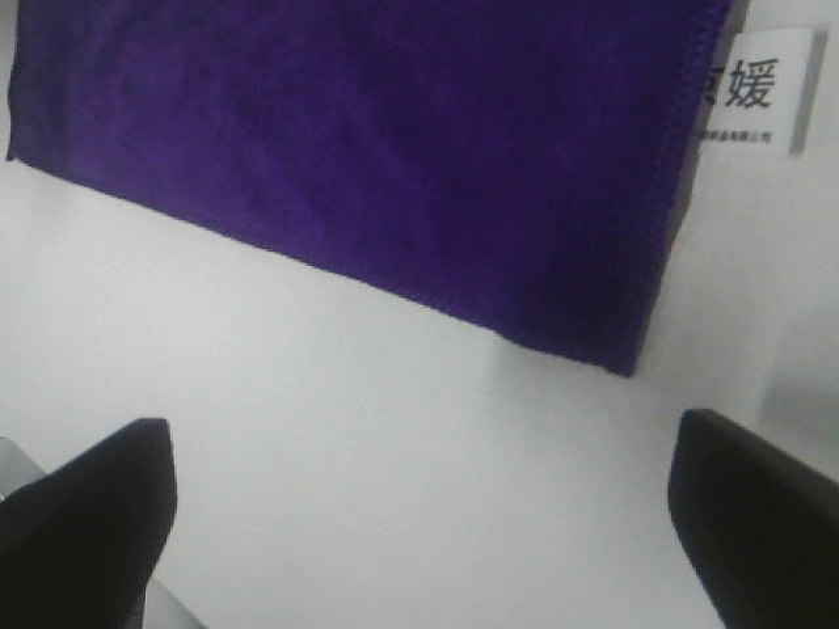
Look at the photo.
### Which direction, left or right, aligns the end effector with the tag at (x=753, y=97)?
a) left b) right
b

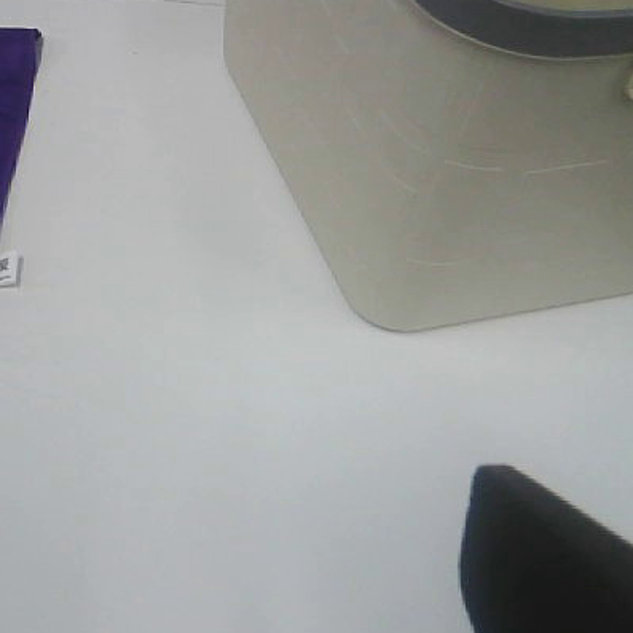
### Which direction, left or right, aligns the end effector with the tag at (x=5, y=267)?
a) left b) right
a

